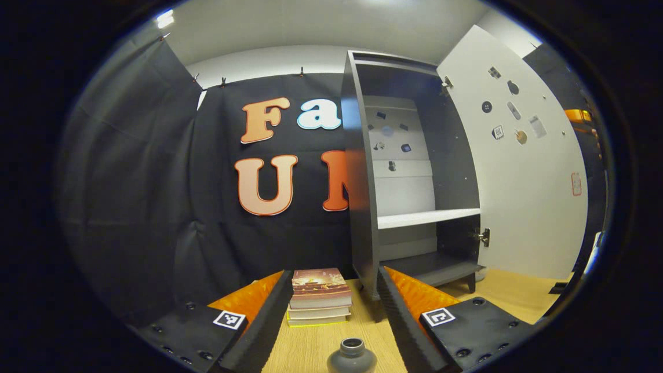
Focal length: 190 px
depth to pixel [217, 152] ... 32.4 in
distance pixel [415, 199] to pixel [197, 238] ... 40.4 in
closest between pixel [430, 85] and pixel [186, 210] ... Pixel [430, 85]
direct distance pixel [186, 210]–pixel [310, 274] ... 26.7 in
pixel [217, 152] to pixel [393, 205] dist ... 35.2 in
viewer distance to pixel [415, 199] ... 27.0 in
